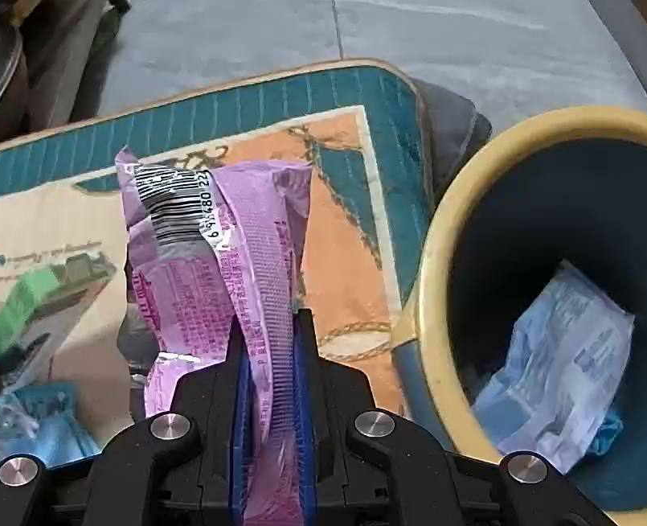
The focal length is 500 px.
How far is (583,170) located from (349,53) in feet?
1.532

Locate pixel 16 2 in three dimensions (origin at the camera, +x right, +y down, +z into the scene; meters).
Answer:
(-0.455, -0.383, 0.559)

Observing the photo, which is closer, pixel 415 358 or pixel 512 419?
pixel 415 358

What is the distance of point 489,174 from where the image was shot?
0.272 m

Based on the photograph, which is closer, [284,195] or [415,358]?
[284,195]

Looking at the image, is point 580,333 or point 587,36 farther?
point 587,36

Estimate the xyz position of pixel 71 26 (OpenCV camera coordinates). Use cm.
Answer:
(-40.6, -38.0, 66.3)

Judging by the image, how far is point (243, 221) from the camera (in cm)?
11.3

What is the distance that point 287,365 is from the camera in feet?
0.348

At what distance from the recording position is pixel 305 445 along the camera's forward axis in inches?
3.14

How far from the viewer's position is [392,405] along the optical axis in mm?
255

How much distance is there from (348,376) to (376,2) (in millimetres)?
762

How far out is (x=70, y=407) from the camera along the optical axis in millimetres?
278

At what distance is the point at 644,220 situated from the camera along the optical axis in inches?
12.56

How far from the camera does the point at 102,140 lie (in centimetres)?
37.3

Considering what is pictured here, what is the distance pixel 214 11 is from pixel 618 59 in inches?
26.69

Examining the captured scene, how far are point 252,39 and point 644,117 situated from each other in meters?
0.622

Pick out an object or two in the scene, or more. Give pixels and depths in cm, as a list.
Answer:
- crumpled blue wrapper (563, 370): 36.9 cm
- purple wrapper (226, 273): 11.0 cm
